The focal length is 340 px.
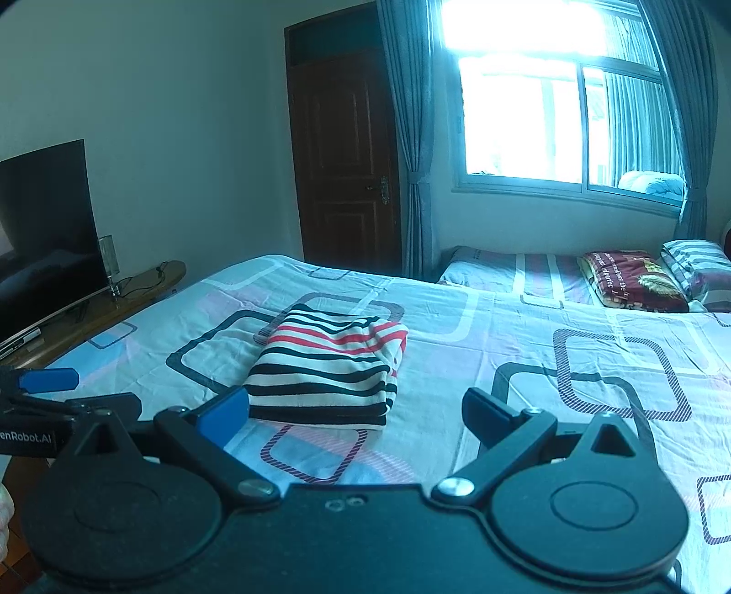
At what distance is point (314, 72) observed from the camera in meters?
1.996

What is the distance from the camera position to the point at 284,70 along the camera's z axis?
6.795ft

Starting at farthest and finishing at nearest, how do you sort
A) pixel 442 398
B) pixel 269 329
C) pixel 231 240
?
1. pixel 231 240
2. pixel 269 329
3. pixel 442 398

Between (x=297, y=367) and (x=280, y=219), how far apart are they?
2.143m

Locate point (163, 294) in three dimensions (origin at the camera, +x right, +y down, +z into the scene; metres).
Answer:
(-1.076, -0.101, 1.636)

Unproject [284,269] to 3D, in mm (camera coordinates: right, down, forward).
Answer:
(-223, -126, 976)

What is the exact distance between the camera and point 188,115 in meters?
1.588

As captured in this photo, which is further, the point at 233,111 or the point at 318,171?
the point at 318,171

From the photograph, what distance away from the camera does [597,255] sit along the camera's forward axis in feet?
5.018

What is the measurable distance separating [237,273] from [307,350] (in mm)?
515

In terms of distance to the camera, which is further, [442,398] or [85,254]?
[85,254]

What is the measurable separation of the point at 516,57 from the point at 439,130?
783mm

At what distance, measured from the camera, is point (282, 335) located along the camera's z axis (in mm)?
634

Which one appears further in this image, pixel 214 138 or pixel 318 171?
pixel 318 171

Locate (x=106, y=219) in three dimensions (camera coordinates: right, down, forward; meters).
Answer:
(-1.307, -0.483, 1.335)

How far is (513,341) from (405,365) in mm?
215

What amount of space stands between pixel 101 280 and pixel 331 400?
1467 millimetres

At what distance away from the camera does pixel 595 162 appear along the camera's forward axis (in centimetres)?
167.9

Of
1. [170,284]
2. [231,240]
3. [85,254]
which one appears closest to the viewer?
[85,254]

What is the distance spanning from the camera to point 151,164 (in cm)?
149.1

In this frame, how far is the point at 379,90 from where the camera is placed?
1899 mm

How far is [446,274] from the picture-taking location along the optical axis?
5.578 ft

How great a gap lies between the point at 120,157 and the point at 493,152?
2.231 m
